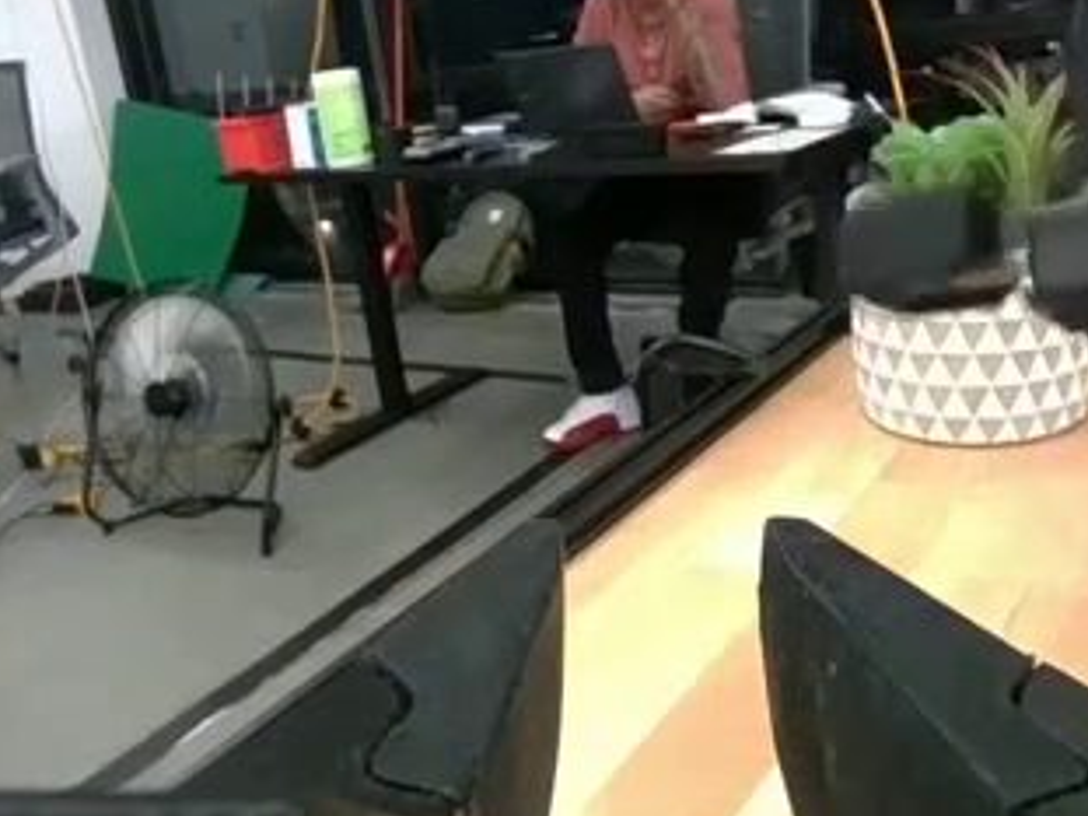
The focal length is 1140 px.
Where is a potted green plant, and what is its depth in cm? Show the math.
Pixel: (970, 365)
Opposite edges: (954, 119), (979, 444)
Span in pixels = sqrt((979 - 954)**2 + (444 - 119)**2) = 326 px
Physical span ~ 17.6 cm
Distance from the camera = focal length * physical span / span in pixels = 1140 * 17.6 / 326 = 61.5 cm
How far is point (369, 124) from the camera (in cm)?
247.0
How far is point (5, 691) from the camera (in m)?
2.062
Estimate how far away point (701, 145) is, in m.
2.079
